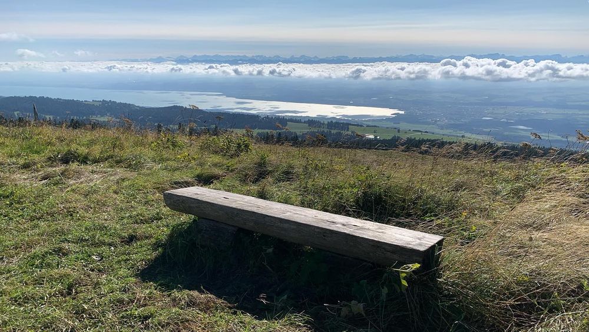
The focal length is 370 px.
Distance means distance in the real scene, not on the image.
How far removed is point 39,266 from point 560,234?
497 centimetres

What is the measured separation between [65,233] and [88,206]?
3.11ft

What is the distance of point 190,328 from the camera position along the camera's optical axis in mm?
2715

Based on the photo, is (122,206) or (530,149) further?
(530,149)

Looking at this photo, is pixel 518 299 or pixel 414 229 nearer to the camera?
pixel 518 299

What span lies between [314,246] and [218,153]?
223 inches

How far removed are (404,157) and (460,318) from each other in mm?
5510

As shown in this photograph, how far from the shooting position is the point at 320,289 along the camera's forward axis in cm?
327

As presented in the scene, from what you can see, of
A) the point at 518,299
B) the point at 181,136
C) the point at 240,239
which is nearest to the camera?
the point at 518,299

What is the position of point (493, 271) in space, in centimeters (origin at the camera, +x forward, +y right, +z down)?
(289, 157, 83)

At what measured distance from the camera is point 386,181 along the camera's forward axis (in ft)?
16.0

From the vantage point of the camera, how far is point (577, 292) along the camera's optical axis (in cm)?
276

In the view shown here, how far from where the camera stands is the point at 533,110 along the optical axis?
57938mm

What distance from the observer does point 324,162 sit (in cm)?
698

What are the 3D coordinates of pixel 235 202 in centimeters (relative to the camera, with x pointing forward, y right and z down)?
(399, -64, 40)

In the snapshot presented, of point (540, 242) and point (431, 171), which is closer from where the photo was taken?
point (540, 242)

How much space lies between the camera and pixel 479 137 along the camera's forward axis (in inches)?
365

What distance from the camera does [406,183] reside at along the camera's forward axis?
4867 millimetres

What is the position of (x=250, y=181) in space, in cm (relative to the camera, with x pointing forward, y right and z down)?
(633, -77, 26)

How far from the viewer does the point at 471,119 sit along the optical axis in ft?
235

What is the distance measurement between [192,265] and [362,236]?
1.87 m

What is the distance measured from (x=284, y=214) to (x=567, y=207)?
10.9 feet

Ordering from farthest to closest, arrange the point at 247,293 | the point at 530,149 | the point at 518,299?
the point at 530,149, the point at 247,293, the point at 518,299
